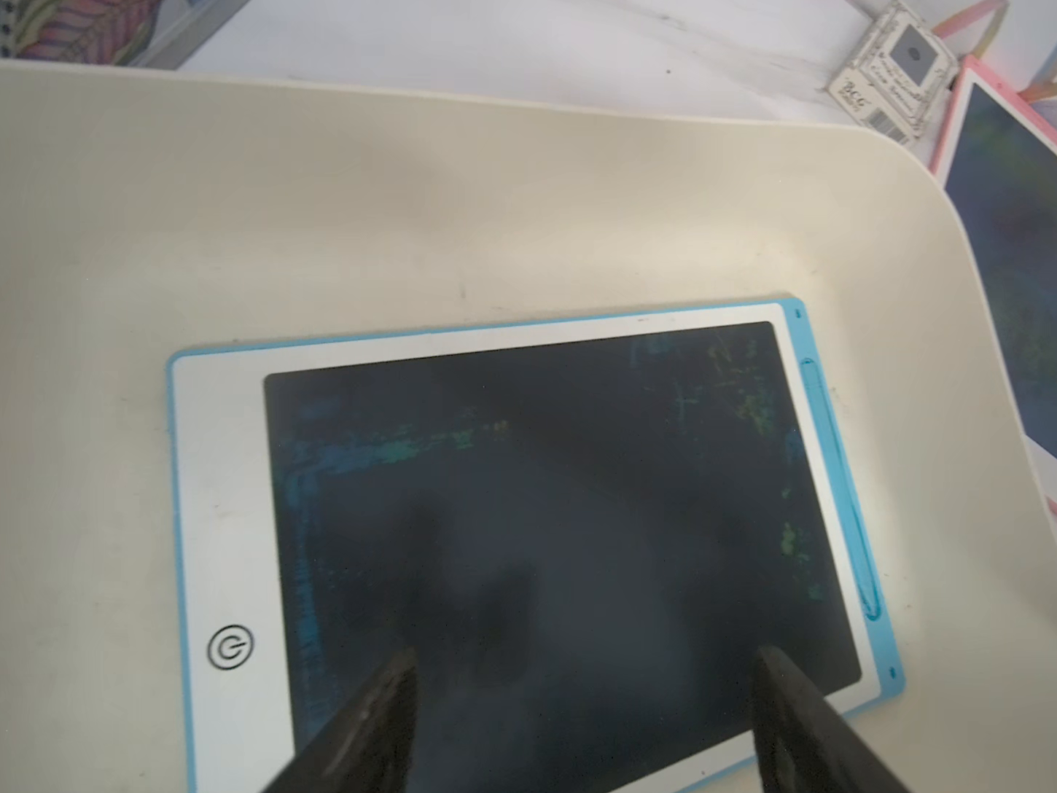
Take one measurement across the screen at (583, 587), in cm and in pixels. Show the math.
True size ≈ 22.6 cm
Endpoints: (284, 619), (831, 562)
Size in the image = √((831 - 284)² + (619 - 562)²) = 550 px
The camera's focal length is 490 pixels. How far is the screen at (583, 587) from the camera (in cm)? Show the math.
Distance from the camera = focal length × true size / size in the image = 490 × 22.6 / 550 = 20.1 cm
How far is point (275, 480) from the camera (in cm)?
16.6
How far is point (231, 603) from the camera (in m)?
0.157
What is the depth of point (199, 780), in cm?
14.8
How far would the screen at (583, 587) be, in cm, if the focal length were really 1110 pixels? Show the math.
Distance from the camera = focal length × true size / size in the image = 1110 × 22.6 / 550 = 45.6 cm
